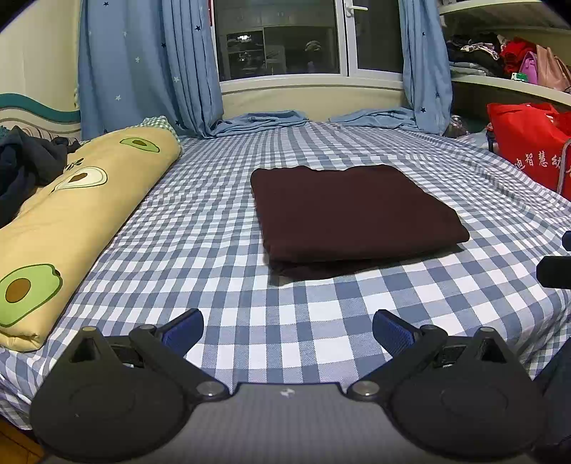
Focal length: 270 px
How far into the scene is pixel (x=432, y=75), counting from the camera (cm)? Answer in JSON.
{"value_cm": 111.1}
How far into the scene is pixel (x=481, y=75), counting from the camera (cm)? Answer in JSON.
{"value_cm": 89.9}
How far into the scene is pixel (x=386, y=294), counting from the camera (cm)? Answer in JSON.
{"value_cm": 28.6}
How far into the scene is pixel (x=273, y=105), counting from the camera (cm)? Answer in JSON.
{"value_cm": 142.7}
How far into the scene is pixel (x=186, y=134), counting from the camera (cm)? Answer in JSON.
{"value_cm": 134.2}
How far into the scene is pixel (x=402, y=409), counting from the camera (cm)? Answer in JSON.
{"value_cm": 4.6}
